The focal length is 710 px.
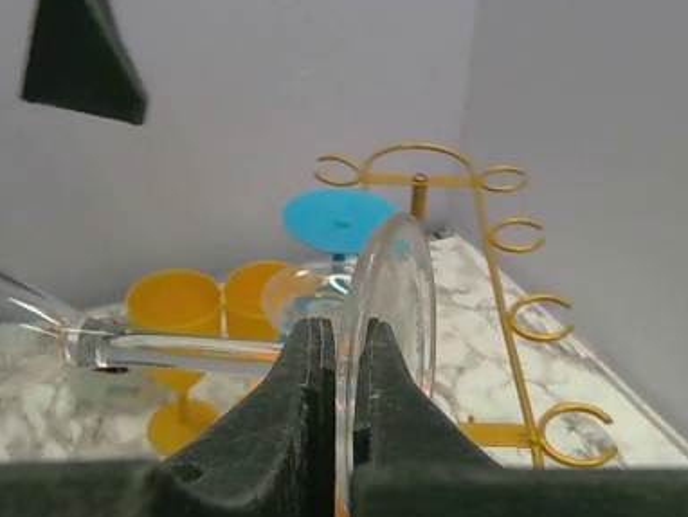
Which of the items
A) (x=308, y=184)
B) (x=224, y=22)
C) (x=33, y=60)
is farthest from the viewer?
(x=308, y=184)

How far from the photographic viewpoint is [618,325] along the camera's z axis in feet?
2.662

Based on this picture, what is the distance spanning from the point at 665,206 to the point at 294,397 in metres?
0.700

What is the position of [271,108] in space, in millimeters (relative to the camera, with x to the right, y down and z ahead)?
(-89, -185, 875)

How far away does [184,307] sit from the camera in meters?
0.672

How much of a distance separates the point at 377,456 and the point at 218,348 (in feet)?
0.317

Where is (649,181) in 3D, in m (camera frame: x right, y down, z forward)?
(0.318, -0.081, 0.717)

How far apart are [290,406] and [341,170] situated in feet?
2.916

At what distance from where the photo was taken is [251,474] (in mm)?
71

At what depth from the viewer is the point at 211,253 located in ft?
3.118

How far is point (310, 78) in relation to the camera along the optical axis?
875mm

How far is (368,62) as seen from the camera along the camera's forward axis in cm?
89.9

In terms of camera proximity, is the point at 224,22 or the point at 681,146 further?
the point at 224,22

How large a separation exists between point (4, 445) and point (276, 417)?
27.52 inches

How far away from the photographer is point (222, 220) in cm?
93.2

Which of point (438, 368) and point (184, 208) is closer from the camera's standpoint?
point (438, 368)

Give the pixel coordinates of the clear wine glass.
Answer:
(393, 292)

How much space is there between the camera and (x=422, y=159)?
40.29 inches
